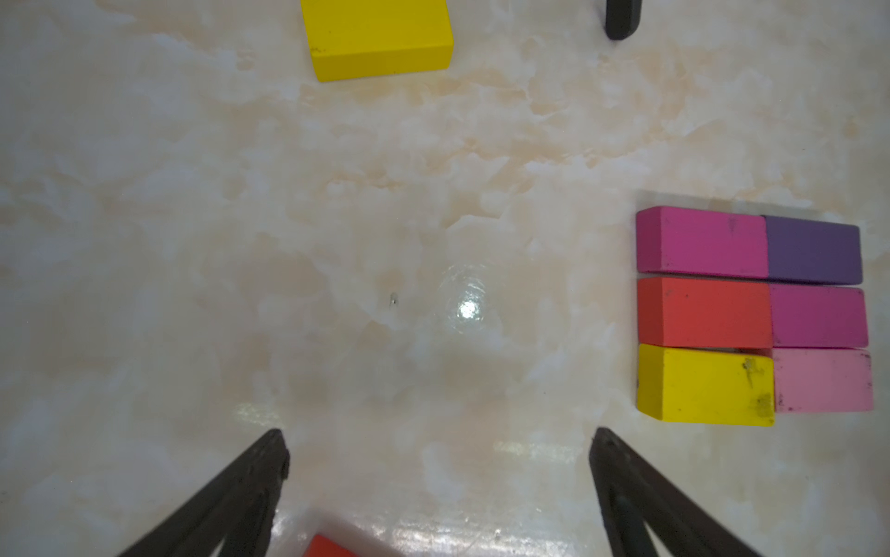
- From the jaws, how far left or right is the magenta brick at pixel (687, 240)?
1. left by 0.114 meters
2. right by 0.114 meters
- 2
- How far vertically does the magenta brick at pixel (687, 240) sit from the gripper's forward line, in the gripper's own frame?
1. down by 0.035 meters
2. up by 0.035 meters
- 2
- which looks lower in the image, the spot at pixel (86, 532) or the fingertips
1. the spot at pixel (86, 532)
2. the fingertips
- 1
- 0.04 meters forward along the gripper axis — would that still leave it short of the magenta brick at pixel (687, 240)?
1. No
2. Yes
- 2
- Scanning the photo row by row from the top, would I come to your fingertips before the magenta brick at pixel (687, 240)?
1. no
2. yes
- 1
